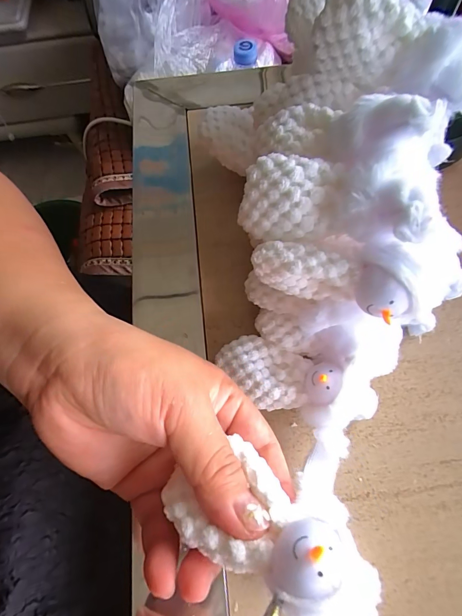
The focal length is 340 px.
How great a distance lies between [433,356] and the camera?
0.710 feet

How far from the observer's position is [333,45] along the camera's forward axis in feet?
0.539

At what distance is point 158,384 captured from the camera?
13.0 centimetres

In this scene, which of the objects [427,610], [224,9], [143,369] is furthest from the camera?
[224,9]

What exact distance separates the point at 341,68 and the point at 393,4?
0.032 meters

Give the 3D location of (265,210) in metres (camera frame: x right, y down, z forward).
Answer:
(0.016, -0.046, 0.158)

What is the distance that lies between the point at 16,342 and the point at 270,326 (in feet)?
0.423

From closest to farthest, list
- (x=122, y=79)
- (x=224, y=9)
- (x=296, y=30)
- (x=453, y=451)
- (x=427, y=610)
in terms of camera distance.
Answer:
1. (x=427, y=610)
2. (x=453, y=451)
3. (x=296, y=30)
4. (x=224, y=9)
5. (x=122, y=79)

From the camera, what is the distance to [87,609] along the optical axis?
19.9 cm

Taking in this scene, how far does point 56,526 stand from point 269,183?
0.226m

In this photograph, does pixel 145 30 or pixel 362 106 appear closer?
pixel 362 106

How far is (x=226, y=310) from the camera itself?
23.6 cm

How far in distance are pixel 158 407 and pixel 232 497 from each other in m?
0.042

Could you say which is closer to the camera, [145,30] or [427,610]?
[427,610]

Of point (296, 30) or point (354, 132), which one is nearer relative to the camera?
point (354, 132)

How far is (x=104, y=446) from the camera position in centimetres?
14.5

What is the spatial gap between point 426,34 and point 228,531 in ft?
0.747

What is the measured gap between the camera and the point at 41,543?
18.9 cm

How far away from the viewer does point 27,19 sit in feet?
2.880

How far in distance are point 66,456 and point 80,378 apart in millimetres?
37

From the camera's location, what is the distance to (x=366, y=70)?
0.556 ft

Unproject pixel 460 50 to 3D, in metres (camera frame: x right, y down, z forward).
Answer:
(0.105, -0.117, 0.152)

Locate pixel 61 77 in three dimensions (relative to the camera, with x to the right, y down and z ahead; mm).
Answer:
(-503, -684, 990)
